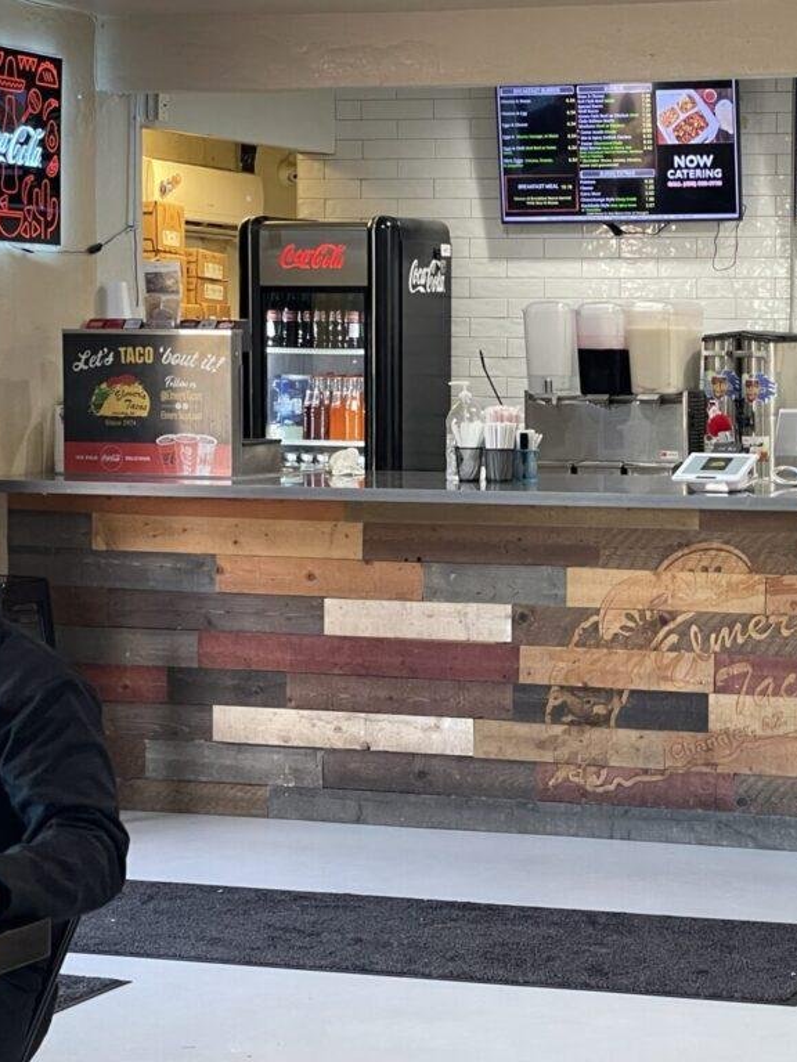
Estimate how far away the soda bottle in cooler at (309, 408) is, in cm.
829.7
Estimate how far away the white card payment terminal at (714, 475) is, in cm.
567.2
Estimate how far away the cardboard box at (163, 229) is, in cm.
868.0
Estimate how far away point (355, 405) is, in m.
8.297
